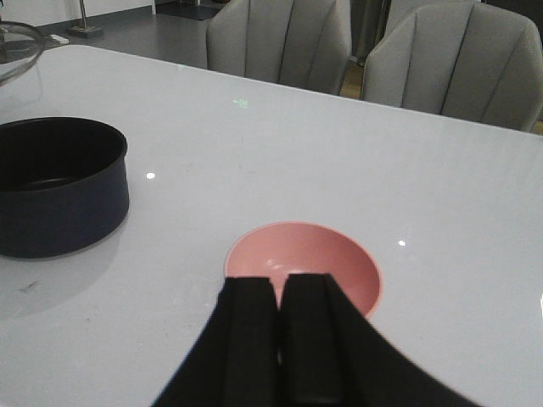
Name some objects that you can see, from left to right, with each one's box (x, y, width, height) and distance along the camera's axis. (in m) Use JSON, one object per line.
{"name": "black pot", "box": [0, 118, 129, 140], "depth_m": 0.380}
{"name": "gray upholstered chair", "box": [207, 0, 144, 94], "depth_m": 1.339}
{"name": "pink bowl", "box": [225, 221, 157, 96], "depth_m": 0.407}
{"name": "gray upholstered chair", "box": [361, 2, 182, 129], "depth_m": 1.172}

